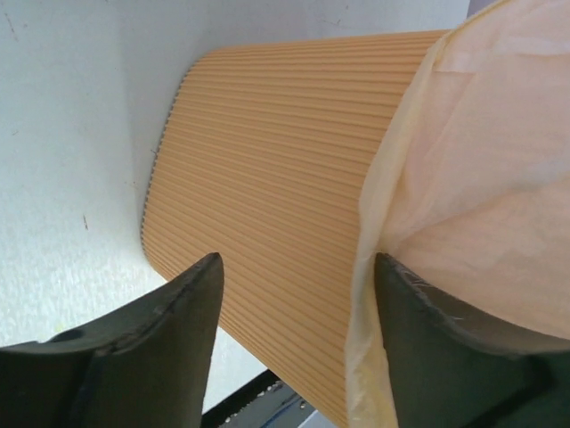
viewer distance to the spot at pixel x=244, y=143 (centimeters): 21.5
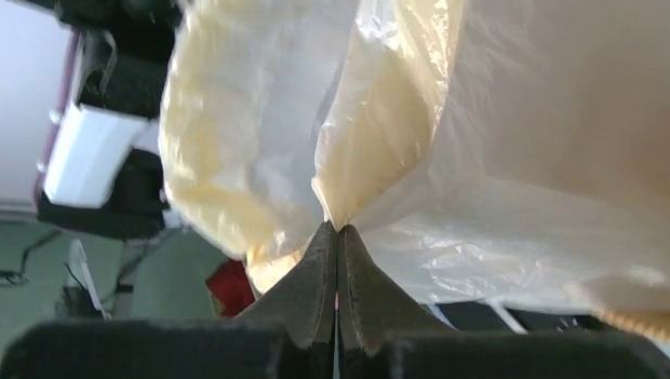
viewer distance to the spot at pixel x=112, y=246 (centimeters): 83.5
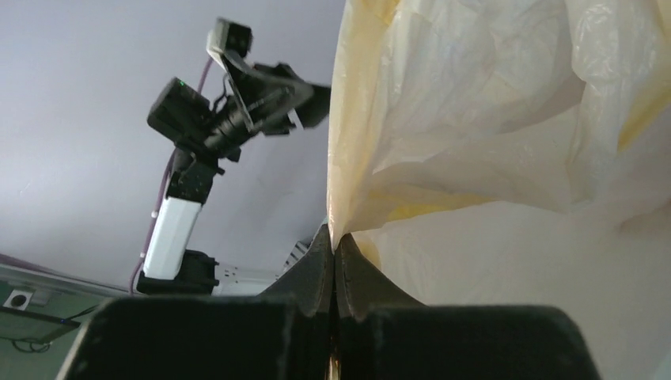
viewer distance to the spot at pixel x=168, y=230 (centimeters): 52.3
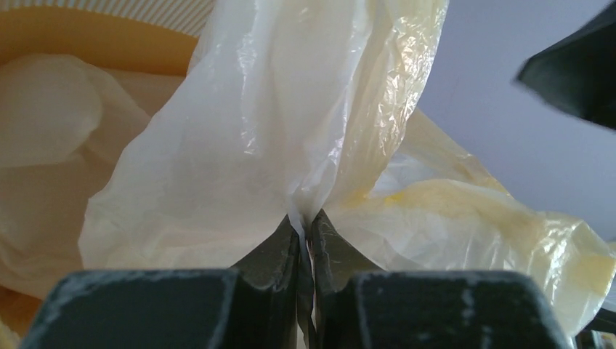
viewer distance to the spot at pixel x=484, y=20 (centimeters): 55.4
